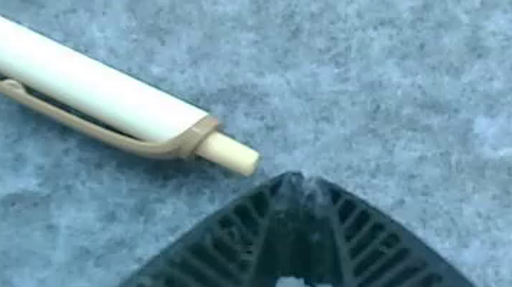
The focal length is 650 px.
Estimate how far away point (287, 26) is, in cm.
14.0
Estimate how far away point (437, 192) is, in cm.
13.4
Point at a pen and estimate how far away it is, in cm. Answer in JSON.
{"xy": [75, 85], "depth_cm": 13.1}
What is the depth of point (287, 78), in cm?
13.8
